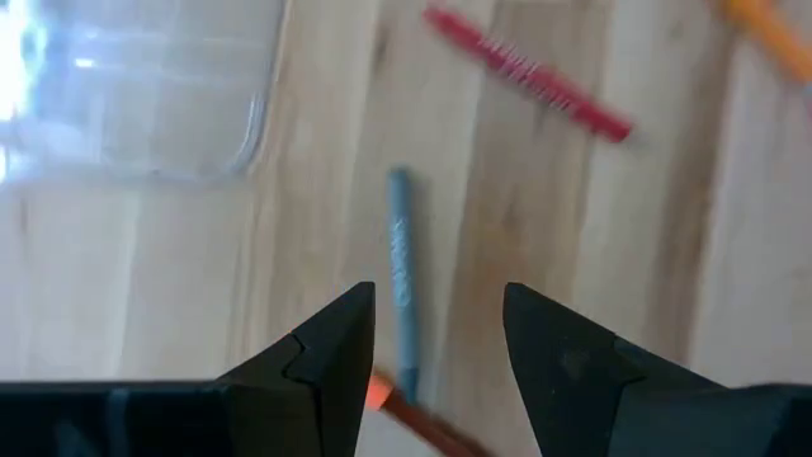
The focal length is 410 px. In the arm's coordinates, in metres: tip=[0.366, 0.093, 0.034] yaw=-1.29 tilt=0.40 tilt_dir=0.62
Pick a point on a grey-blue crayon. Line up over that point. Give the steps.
Grey-blue crayon: pixel (402, 282)
Going straight down, the gripper lands at: (453, 286)
Gap right in the image ≈ -0.019 m
Gap up in the image ≈ 0.001 m
Image right, in the arm's axes = (cos(yaw), sin(yaw)) = (cos(-1.29), sin(-1.29)) = (0.277, -0.961)
Image up, in the arm's axes = (-sin(yaw), cos(yaw)) = (0.961, 0.277)
Move = gap right × image right + gap up × image up = -0.019 × (0.277, -0.961) + 0.001 × (0.961, 0.277) = (-0.004, 0.019) m
Target = tip + move = (0.366, 0.093) + (-0.004, 0.019) = (0.362, 0.112) m
Length of the move = √((-0.004)² + 0.019²) = 0.019 m
Already lined up (within 0.02 m)? 0.019 < 0.02, so yes
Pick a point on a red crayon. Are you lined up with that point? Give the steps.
Red crayon: pixel (527, 71)
Going straight down, the gripper lands at: (453, 286)
Gap right in the image ≈ 0.027 m
Gap up in the image ≈ 0.080 m
Image right, in the arm's axes = (cos(yaw), sin(yaw)) = (cos(-1.29), sin(-1.29)) = (0.277, -0.961)
Image up, in the arm's axes = (-sin(yaw), cos(yaw)) = (0.961, 0.277)
Move = gap right × image right + gap up × image up = 0.027 × (0.277, -0.961) + 0.080 × (0.961, 0.277) = (0.084, -0.004) m
Target = tip + move = (0.366, 0.093) + (0.084, -0.004) = (0.450, 0.089) m
Length of the move = √(0.084² + (-0.004)²) = 0.084 m
Lined up (within 0.02 m)? 0.084 ≥ 0.02, so no
